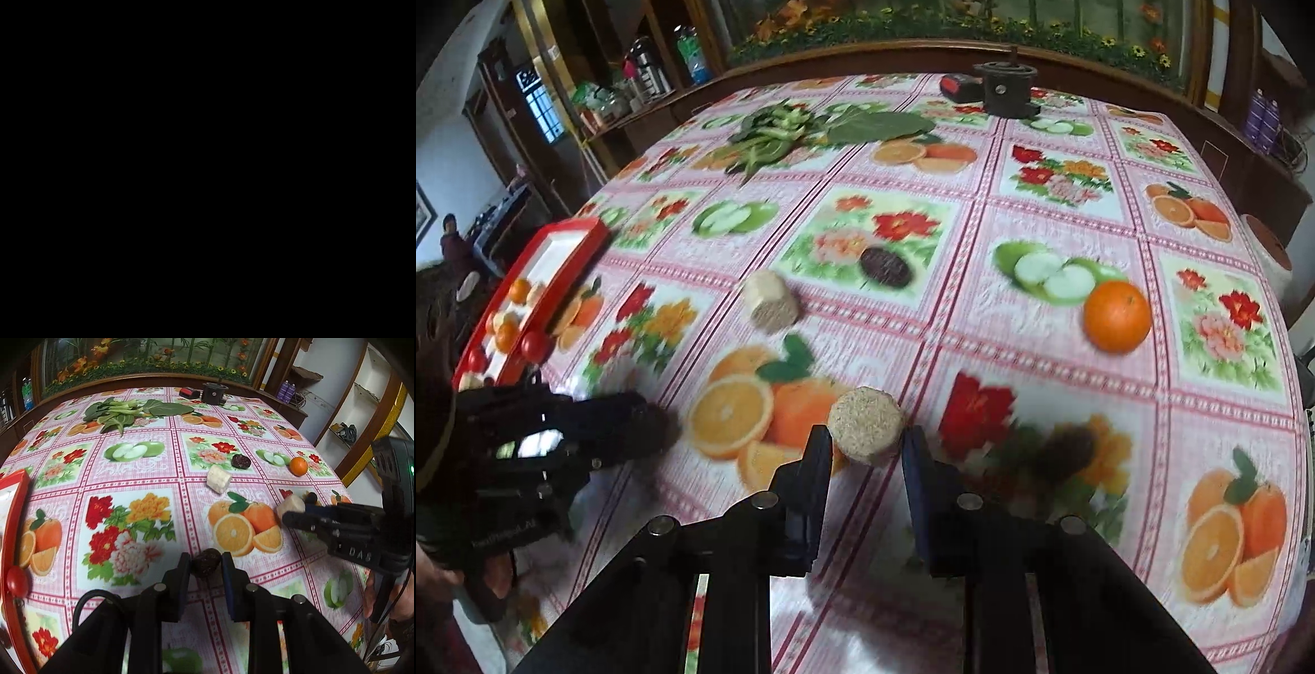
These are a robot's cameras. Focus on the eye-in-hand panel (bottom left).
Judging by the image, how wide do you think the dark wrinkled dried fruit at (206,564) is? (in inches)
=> ~0.8 in
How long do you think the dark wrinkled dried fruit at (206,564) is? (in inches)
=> ~1.1 in
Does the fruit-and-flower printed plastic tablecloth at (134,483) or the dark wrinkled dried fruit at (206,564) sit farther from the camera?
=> the fruit-and-flower printed plastic tablecloth
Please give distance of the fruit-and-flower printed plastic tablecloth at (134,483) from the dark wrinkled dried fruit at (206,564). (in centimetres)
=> ~11.7 cm
